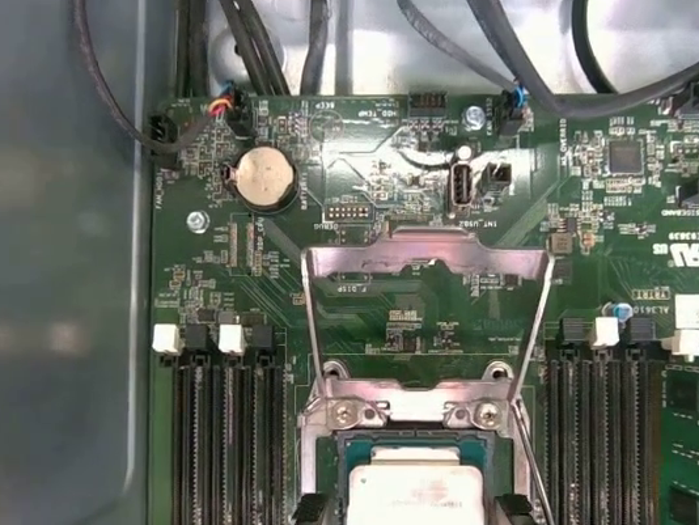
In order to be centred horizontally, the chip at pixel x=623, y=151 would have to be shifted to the left.
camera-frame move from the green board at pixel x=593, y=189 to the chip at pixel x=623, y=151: 1.0 cm to the right, 1.3 cm up and 0.0 cm forward
